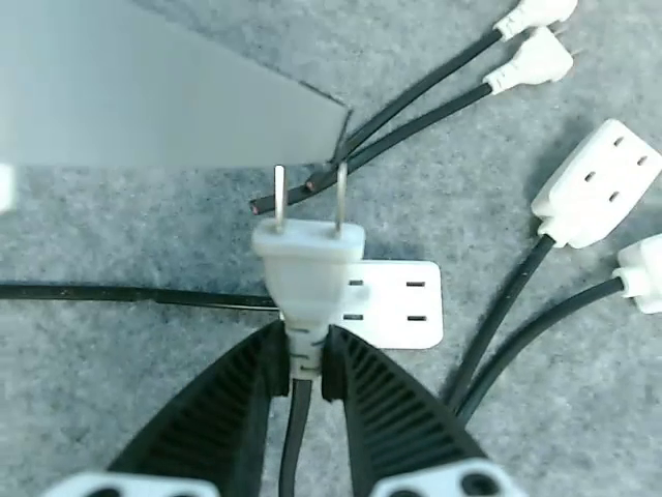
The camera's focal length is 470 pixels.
<question>is the white outlet socket at column 399, row 303 nearer to camera compared to the white two-prong plug at column 307, row 255
Answer yes or no.</question>
<answer>No.</answer>
<question>What's the depth to the surface at column 91, row 458 (metres)?</question>
<answer>0.159 m.</answer>
<question>How far away does the surface at column 636, row 76 sit from the point where this was shot (metres)?</question>
<answer>0.229 m.</answer>
<question>Which would the camera see as farther away: the surface at column 562, row 140 or the surface at column 599, row 467?</question>
<answer>The surface at column 562, row 140.</answer>
<question>Give the depth of the surface at column 575, row 343 relative to the camera. [metres]</question>
<answer>0.187 m.</answer>
<question>Guess how far the surface at column 457, row 267 is from the lens. [metres]</question>
<answer>0.192 m.</answer>
<question>distance camera the surface at column 494, row 383
[metres]</question>
<answer>0.179 m.</answer>
